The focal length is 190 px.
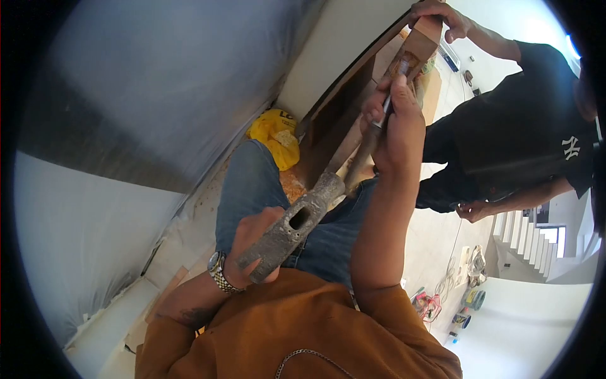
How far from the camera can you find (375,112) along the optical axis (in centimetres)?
20.8

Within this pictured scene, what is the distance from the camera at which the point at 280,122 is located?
3.415 ft

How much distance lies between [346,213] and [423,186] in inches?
17.50

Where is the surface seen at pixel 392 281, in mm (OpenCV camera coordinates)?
(145, 167, 294)

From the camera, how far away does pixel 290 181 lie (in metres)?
1.067

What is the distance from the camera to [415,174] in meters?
0.215

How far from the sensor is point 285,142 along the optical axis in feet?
3.352

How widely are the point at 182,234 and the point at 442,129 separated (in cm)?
129.6

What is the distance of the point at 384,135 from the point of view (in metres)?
0.221

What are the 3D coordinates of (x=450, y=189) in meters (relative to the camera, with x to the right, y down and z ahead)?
(0.541, 0.007, 0.610)

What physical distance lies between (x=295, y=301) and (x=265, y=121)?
921 millimetres

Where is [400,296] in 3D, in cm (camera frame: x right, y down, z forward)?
(15.4, 18.6, 27.1)

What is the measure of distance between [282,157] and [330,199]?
90.5 cm

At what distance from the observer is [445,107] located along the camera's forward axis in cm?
182.9

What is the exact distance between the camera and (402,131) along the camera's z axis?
0.195 meters

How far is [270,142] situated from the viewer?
1.014m
